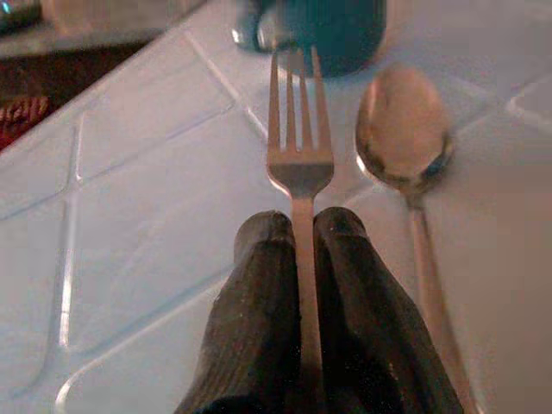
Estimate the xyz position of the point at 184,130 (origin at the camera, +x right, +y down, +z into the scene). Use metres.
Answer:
(-0.053, -0.042, 0.205)

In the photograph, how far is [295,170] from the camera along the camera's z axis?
0.11 meters

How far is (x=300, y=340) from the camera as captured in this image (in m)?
0.07

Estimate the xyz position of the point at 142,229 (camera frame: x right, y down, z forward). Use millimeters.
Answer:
(-58, 13, 153)

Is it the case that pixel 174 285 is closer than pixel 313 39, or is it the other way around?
pixel 174 285

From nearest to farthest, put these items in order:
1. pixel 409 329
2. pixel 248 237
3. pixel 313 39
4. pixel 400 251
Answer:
pixel 409 329 → pixel 248 237 → pixel 400 251 → pixel 313 39

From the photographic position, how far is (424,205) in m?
0.12

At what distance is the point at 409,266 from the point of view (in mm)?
111

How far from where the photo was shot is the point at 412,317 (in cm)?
6.2

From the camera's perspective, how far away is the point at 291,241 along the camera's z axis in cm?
8.0

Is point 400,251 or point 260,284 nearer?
point 260,284

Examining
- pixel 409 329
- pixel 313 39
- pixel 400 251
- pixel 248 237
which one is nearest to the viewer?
pixel 409 329

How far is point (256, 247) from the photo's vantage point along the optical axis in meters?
0.08

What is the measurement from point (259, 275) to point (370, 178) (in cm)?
8.0

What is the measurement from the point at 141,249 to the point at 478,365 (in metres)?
0.12

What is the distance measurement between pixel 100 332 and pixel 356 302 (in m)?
0.10

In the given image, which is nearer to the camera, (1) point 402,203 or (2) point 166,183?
(1) point 402,203

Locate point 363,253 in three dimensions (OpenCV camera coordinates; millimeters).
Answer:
(19, 11, 72)

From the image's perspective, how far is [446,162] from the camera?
125 mm

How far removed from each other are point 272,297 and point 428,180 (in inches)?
3.36

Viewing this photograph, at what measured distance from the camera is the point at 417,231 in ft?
0.37

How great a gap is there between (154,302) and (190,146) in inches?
3.73
